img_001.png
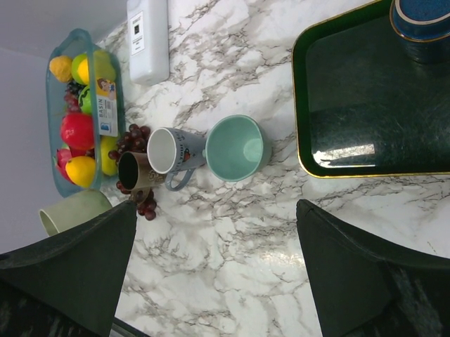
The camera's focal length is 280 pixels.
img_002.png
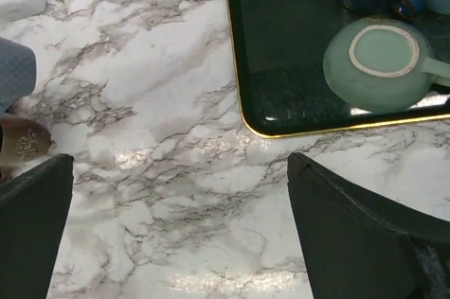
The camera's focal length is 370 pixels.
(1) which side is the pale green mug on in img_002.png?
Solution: Right
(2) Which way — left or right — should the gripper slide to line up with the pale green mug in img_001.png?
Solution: Left
